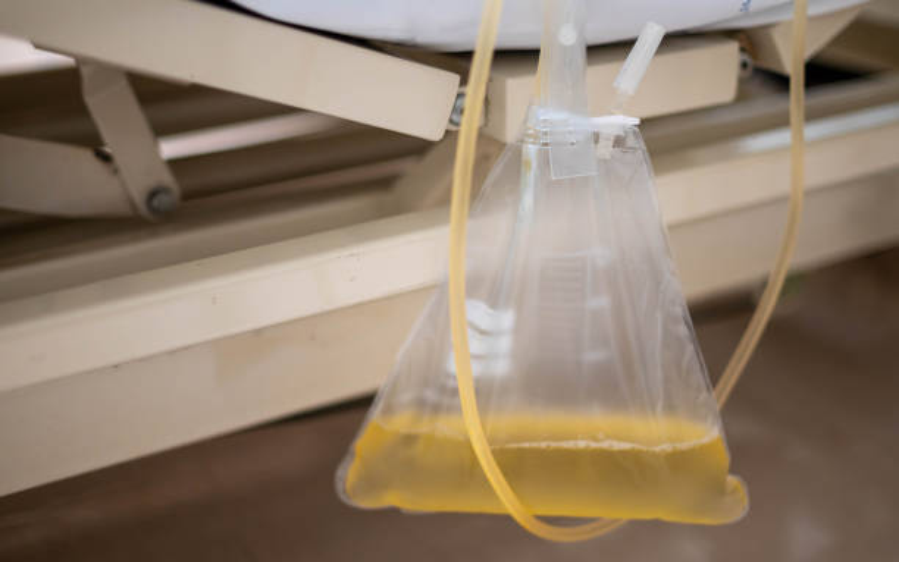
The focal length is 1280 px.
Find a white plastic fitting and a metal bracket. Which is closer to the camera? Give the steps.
White plastic fitting: pixel (638, 60), depth ≈ 61.6 cm
Metal bracket: pixel (128, 140), depth ≈ 74.2 cm
Comparison: 61.6 < 74.2
Answer: white plastic fitting
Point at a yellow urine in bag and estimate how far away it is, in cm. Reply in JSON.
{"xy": [550, 467], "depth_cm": 65.0}
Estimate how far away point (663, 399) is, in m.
0.647
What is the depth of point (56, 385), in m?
0.625
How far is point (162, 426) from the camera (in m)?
0.659
